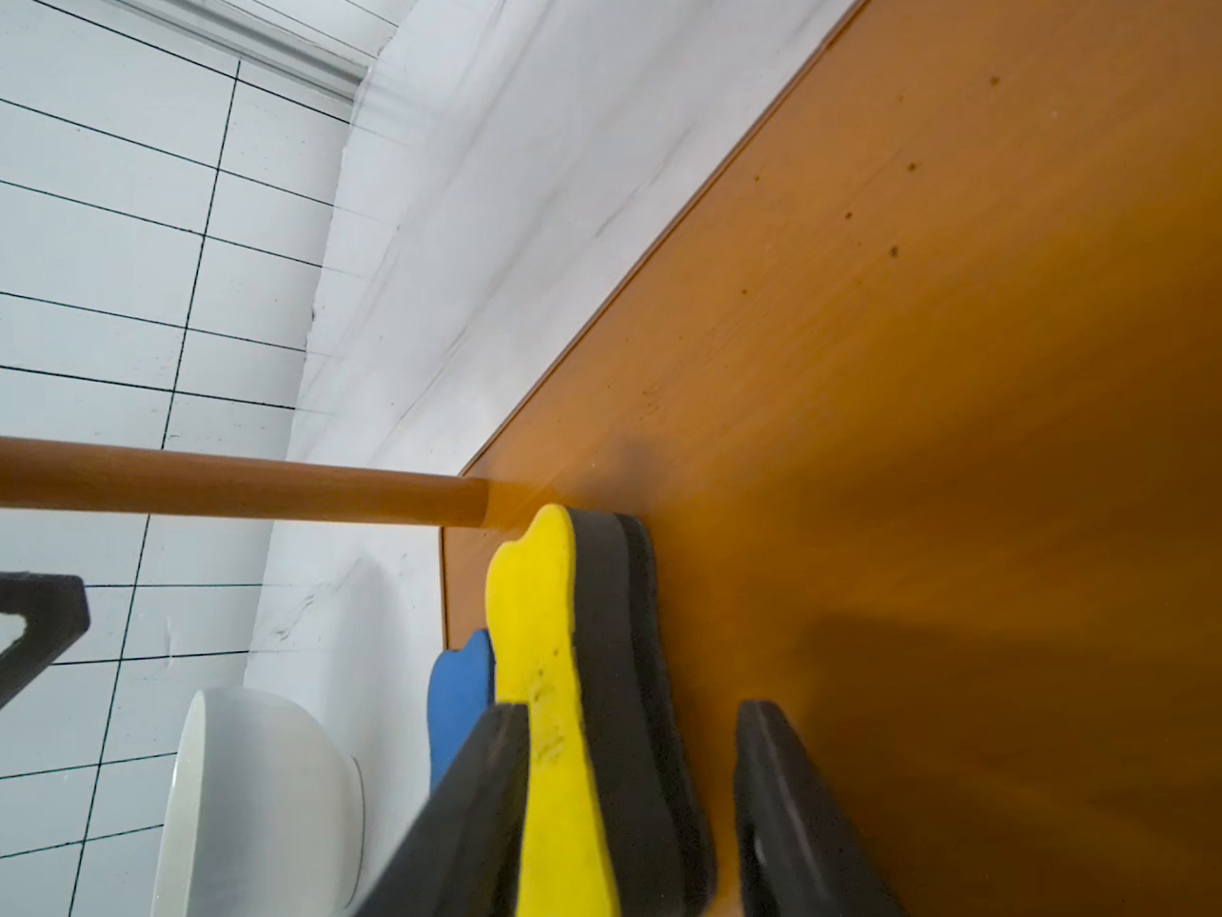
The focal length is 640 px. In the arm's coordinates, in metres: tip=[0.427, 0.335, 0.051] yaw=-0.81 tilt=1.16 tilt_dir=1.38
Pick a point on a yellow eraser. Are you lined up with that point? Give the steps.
Yellow eraser: pixel (568, 858)
Where the gripper would land, going straight down: (761, 726)
Error right in the image ~ -0.019 m
Error up in the image ~ -0.018 m
Image right, in the arm's axes = (cos(yaw), sin(yaw)) = (cos(-0.81), sin(-0.81)) = (0.689, -0.724)
Image up, in the arm's axes = (-sin(yaw), cos(yaw)) = (0.724, 0.689)
Move = error right * image right + error up * image up = -0.019 * (0.689, -0.724) + (-0.018) * (0.724, 0.689) = (-0.026, 0.001) m
Goal = tip + move = (0.427, 0.335) + (-0.026, 0.001) = (0.401, 0.336) m
Distance to move = sqrt((-0.026)**2 + 0.001**2) = 0.026 m
Lined up (within 0.02 m)? 0.026 >= 0.02, so no
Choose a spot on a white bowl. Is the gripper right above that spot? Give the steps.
White bowl: pixel (264, 810)
Where the gripper would land, going straight down: (761, 726)
Error right in the image ~ -0.215 m
Error up in the image ~ -0.041 m
Image right, in the arm's axes = (cos(yaw), sin(yaw)) = (cos(-0.81), sin(-0.81)) = (0.689, -0.724)
Image up, in the arm's axes = (-sin(yaw), cos(yaw)) = (0.724, 0.689)
Move = error right * image right + error up * image up = -0.215 * (0.689, -0.724) + (-0.041) * (0.724, 0.689) = (-0.178, 0.127) m
Goal = tip + move = (0.427, 0.335) + (-0.178, 0.127) = (0.249, 0.462) m
Distance to move = sqrt((-0.178)**2 + 0.127**2) = 0.219 m
Lined up (within 0.02 m)? 0.219 >= 0.02, so no
